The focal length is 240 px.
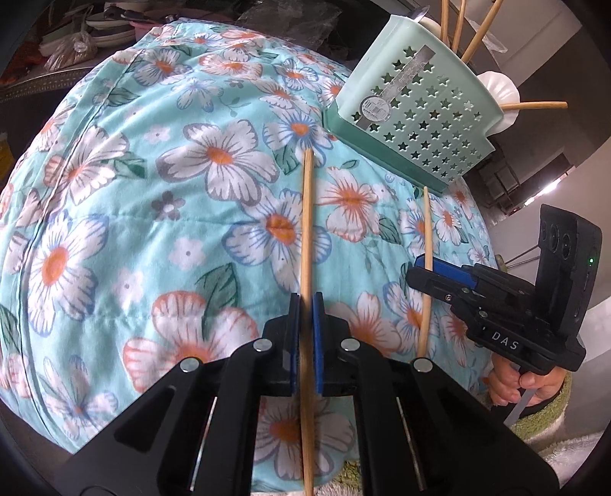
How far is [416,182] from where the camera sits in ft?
0.803

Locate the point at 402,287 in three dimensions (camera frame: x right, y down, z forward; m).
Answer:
(0.074, 0.035, 0.170)

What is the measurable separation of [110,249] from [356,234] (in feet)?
0.506

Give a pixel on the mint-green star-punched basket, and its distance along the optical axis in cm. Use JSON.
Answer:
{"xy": [420, 126], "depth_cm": 18.6}

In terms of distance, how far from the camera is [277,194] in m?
0.146

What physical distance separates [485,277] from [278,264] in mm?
174

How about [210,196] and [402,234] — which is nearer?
[210,196]

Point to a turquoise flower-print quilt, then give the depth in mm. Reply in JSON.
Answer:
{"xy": [153, 198], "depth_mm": 103}

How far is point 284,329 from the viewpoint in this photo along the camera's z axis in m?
0.092

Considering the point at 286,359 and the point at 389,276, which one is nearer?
the point at 286,359

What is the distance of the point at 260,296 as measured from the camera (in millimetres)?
115

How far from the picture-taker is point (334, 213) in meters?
0.163

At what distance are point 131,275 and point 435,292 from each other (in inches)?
7.46

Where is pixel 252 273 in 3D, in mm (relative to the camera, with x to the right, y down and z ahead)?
(-28, 16, 117)

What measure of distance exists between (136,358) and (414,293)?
191 mm

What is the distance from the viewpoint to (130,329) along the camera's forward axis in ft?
0.248

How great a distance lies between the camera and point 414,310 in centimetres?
16.5

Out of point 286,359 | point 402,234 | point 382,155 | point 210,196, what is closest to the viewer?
point 286,359

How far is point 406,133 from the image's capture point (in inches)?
7.69
